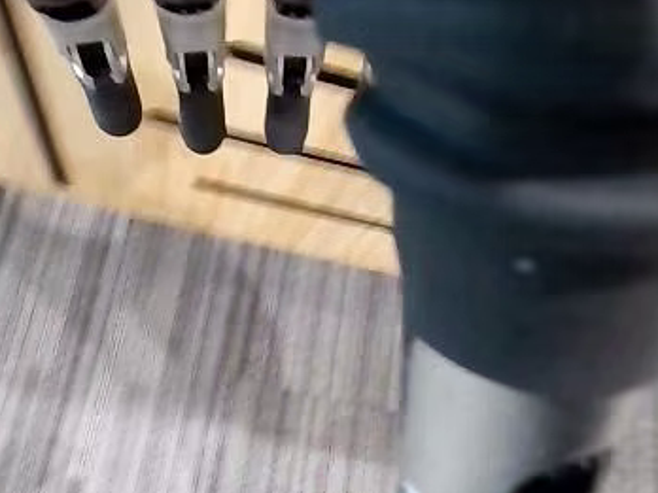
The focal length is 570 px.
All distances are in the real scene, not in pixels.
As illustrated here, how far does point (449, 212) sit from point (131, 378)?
0.662m

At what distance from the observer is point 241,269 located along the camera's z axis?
714 millimetres

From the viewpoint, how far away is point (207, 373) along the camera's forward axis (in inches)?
26.30

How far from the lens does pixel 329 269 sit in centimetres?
68.3

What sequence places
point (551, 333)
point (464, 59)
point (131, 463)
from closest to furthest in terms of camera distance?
point (464, 59) < point (551, 333) < point (131, 463)

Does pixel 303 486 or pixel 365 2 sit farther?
pixel 303 486

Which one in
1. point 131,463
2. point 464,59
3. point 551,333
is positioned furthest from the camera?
point 131,463

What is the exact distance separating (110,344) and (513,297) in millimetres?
667

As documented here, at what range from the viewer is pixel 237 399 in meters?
0.665

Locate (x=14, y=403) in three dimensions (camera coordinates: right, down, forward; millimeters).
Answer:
(-362, 180, 613)

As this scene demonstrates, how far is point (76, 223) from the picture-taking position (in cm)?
69.6

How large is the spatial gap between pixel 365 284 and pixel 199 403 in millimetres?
252

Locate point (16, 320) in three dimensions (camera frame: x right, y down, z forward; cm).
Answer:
(-37.5, 8.8, 64.4)

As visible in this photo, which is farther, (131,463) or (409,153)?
(131,463)

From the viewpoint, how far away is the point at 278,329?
70.2 centimetres

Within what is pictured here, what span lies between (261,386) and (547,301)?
2.111ft

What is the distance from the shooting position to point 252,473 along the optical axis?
63.9cm

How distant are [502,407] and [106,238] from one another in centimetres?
68.6

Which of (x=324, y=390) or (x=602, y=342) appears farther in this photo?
(x=324, y=390)

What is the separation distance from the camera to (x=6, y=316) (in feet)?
2.112

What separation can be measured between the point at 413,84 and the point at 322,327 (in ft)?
2.175

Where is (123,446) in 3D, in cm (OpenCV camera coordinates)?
(-23.5, 23.0, 62.1)

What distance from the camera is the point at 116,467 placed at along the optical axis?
24.13 inches
